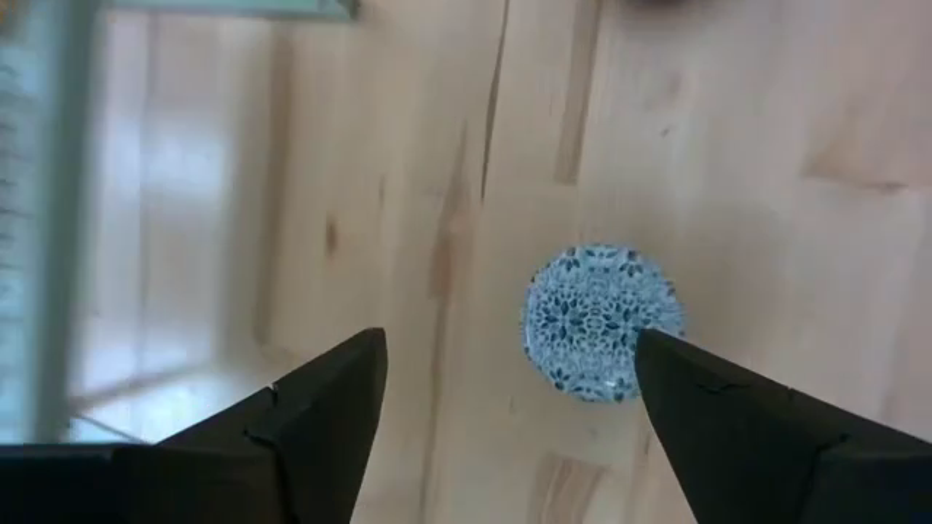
1. right of the claw: the blue holder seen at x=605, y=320?
A. No B. Yes
B
